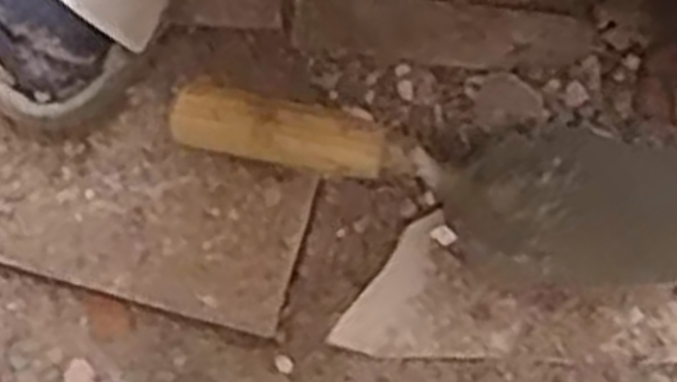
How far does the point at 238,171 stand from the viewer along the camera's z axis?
0.630 metres

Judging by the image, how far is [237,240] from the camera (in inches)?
24.41

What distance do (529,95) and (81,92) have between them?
233 mm

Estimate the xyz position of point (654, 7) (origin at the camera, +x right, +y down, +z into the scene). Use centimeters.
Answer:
(17.4, -10.1, 64.9)

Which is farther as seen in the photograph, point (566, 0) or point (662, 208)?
point (566, 0)

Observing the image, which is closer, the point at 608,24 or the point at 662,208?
the point at 662,208

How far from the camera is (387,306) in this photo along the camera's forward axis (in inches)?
23.78

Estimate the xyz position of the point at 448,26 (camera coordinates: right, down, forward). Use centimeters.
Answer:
(6.0, -9.0, 64.4)

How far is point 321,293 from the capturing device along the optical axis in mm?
629

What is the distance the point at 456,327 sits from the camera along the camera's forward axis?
0.605m

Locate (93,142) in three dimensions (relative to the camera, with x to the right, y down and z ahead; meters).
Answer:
(-0.129, -0.025, 0.624)

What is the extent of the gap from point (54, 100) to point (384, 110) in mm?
173

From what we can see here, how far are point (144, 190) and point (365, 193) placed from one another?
4.61 inches

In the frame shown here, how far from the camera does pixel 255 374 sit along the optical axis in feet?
2.031

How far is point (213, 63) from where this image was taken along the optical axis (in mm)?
638

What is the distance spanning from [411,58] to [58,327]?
23.4cm

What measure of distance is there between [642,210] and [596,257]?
0.035 meters

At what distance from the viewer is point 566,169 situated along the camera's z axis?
23.78 inches

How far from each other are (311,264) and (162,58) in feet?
0.449

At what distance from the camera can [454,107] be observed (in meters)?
0.641
